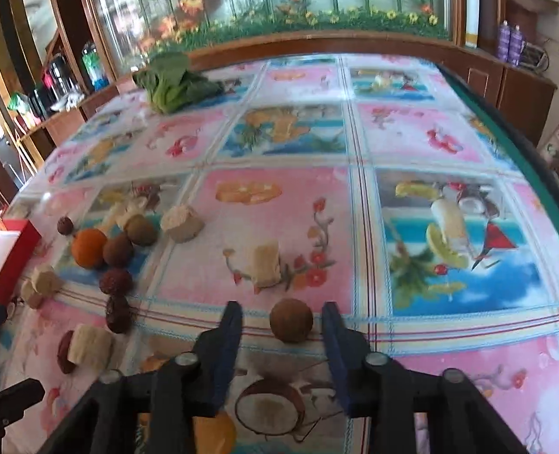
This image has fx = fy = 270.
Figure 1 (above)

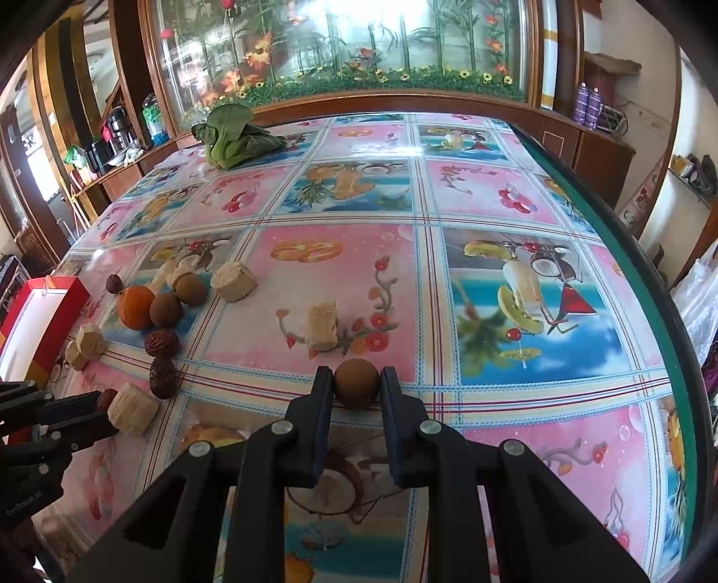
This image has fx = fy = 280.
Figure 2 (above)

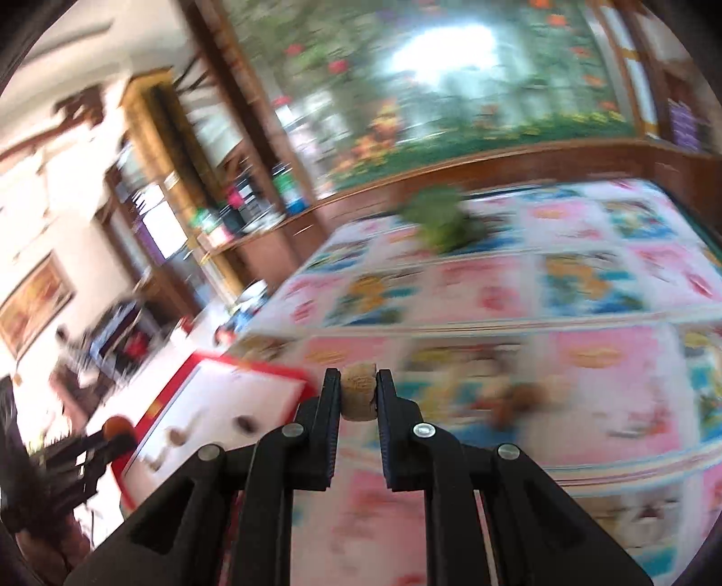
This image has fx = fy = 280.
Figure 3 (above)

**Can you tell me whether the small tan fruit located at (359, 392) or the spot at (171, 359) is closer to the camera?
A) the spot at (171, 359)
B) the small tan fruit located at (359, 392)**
B

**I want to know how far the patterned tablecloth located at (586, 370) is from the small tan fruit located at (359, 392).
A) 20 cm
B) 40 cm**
A

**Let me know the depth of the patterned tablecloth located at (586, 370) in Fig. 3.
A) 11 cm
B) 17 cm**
B

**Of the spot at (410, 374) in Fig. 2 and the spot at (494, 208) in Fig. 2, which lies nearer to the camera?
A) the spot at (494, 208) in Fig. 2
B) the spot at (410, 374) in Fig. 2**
B

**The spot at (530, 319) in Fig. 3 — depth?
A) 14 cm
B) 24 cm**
B

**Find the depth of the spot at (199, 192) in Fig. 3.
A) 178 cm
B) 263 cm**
A

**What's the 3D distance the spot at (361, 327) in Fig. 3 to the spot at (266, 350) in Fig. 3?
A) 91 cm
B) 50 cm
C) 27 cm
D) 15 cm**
D

